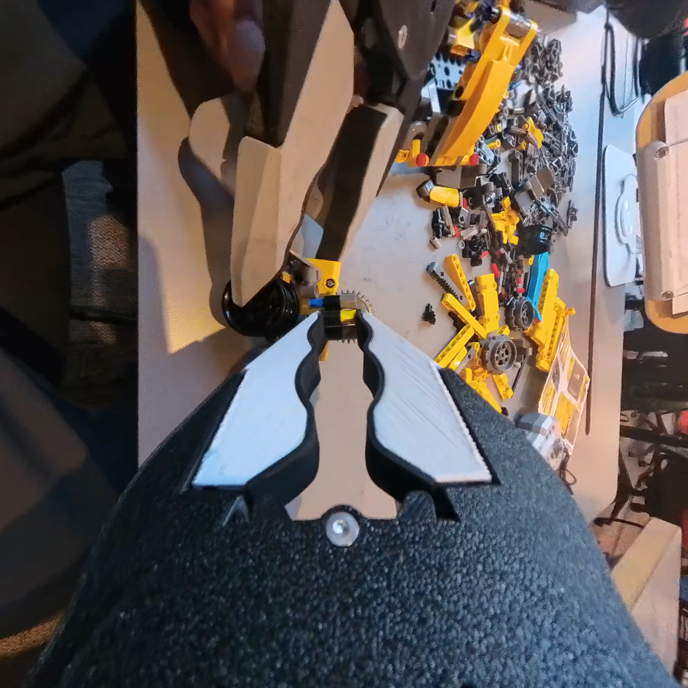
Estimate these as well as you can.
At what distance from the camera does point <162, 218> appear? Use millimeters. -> 140 mm
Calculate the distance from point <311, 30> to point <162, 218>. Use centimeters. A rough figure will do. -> 10 cm
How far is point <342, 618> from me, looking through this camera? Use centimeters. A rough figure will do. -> 4 cm
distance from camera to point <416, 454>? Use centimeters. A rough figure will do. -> 7 cm
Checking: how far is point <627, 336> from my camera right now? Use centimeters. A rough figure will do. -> 179 cm
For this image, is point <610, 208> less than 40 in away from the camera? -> Yes
